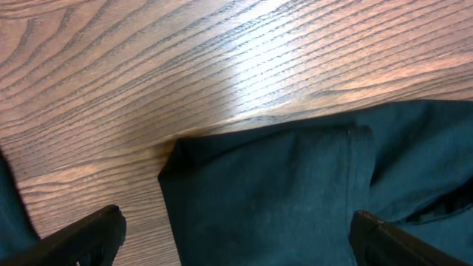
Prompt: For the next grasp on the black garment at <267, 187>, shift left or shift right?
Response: Right

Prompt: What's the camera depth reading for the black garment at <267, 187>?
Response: 204 millimetres

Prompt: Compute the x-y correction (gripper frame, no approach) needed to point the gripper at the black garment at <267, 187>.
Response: 26 millimetres to the right, then 59 millimetres down

